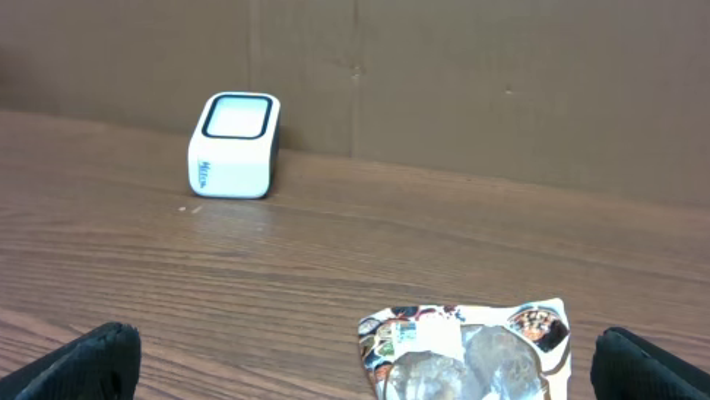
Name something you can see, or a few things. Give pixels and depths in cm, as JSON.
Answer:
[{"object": "scanner", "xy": [234, 146], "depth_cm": 51.5}, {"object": "bag", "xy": [474, 368], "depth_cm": 29.4}]

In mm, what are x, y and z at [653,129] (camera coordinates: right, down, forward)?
(345, -82, 530)

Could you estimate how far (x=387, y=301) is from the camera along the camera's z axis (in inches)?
15.37

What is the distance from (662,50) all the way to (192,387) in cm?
55.2

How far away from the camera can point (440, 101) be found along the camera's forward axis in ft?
1.925

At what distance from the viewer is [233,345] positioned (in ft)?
1.123

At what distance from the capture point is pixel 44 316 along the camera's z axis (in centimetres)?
36.2

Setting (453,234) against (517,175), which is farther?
(517,175)

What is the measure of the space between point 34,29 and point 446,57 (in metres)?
0.624

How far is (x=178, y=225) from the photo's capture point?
0.480 metres

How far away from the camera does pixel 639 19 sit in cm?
48.7

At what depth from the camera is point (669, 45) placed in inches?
19.27

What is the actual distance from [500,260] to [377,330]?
0.169 metres

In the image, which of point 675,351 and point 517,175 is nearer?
point 675,351

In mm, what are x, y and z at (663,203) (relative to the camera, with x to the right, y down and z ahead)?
(372, 4, 557)

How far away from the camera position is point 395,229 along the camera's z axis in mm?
488

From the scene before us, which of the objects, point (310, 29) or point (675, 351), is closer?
point (675, 351)

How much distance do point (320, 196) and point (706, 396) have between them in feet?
1.614
